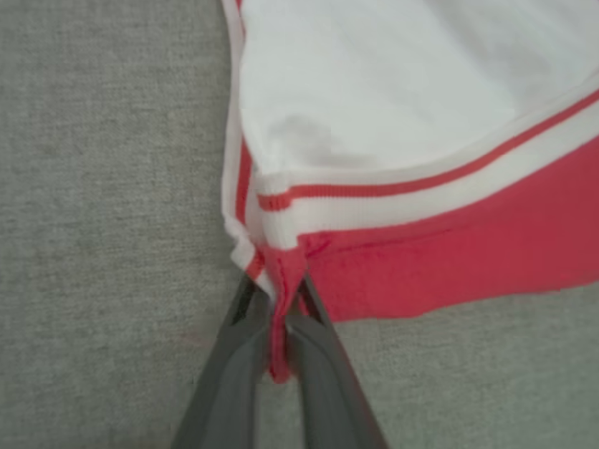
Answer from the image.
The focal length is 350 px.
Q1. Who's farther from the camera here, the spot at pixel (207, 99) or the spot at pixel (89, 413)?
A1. spot at pixel (207, 99)

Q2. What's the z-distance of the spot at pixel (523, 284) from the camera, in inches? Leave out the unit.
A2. 4.9

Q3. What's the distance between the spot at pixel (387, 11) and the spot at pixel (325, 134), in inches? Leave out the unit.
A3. 2.1

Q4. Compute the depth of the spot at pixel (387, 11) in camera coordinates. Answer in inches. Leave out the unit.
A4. 4.8

